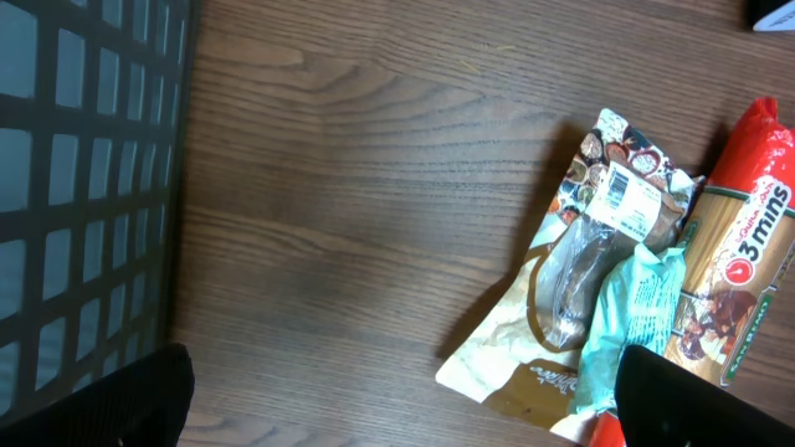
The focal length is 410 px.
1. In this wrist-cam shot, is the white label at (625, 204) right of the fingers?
Yes.
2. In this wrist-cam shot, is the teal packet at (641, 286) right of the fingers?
Yes.
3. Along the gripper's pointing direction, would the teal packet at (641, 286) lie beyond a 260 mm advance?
No.
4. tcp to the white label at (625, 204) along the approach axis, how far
0.177 m.
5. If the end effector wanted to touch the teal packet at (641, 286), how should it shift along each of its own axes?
Right by 0.159 m, down by 0.079 m, forward by 0.148 m.
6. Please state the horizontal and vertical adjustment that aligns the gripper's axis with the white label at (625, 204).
Right by 0.151 m, down by 0.034 m.
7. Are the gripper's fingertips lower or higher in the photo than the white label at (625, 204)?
Lower.
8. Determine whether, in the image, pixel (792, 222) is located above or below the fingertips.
Above.
